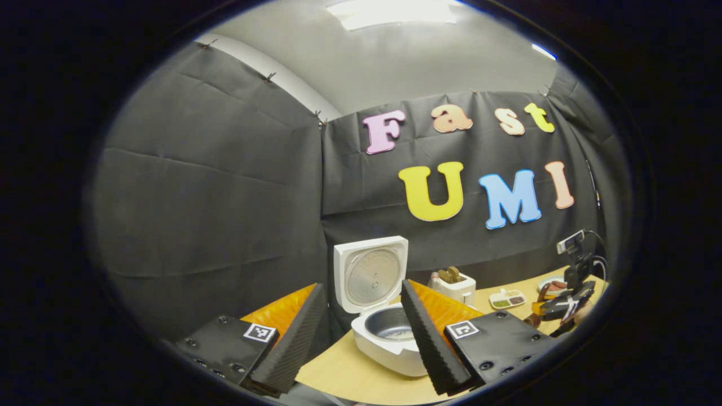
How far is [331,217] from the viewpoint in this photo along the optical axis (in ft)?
3.668

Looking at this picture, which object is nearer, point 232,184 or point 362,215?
point 232,184

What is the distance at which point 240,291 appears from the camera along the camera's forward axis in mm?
508

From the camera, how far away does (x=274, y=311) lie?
8.8 centimetres

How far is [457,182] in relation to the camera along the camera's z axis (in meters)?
0.837

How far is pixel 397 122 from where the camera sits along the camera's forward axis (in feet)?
3.486

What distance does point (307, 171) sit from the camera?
110.2 cm

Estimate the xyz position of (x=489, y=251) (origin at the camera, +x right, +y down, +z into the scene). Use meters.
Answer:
(0.657, 0.270, 0.724)

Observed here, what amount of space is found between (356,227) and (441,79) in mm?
2518

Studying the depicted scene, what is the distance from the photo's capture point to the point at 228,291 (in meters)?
0.455

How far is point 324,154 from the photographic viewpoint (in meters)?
1.262

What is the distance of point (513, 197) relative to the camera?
0.693 m

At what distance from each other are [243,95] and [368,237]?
1.122 metres

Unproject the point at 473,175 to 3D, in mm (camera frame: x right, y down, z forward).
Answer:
(597, -177, 811)

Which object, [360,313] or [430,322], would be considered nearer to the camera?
[430,322]

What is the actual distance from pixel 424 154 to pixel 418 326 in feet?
3.320

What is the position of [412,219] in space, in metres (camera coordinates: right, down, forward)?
(0.272, 0.089, 0.921)

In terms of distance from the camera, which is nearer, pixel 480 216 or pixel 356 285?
pixel 356 285

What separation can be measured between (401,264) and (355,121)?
45.41 inches

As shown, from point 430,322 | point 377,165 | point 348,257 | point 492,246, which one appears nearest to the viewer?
point 430,322

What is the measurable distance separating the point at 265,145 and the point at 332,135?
61.5 cm

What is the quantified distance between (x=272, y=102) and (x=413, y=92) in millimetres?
2230

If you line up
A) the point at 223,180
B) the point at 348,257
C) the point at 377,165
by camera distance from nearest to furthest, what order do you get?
the point at 348,257
the point at 223,180
the point at 377,165
